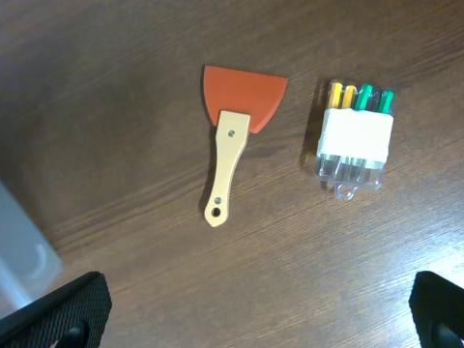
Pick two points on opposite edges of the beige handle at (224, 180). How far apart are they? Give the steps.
True size ≈ 12.7 cm
Opposite edges: (218, 225), (235, 112)
Size in the image = sqrt((235 - 218)^2 + (225 - 112)^2) = 114 px
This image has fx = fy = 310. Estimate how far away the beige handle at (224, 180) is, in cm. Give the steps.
Distance from the camera = focal length * true size / size in the image = 310 * 12.7 / 114 = 34.5 cm
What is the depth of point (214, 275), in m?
0.358
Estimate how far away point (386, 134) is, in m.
0.322
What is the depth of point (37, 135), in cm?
39.5
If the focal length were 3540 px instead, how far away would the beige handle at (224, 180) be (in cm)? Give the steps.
Distance from the camera = focal length * true size / size in the image = 3540 * 12.7 / 114 = 394.4 cm
